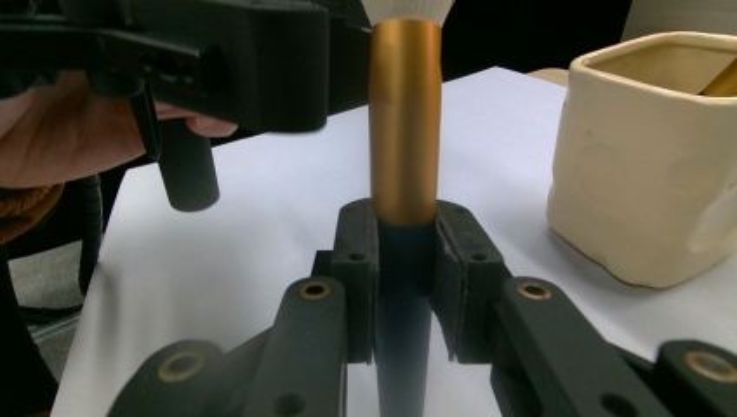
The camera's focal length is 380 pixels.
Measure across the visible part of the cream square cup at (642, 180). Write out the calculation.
Actual size ~ 13.2 cm
Edges: (642, 39), (642, 284)
Apparent size = 284 - 39 = 245 px
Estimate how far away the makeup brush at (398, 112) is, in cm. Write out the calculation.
Actual size ~ 1.4 cm
Edges: (369, 112), (438, 112)
Apparent size = 438 - 369 = 69 px
Depth = focal length * actual size / apparent size = 380 * 1.4 / 69 = 7.7 cm
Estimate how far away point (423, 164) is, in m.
0.078
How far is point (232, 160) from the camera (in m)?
0.413
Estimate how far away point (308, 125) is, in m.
0.072
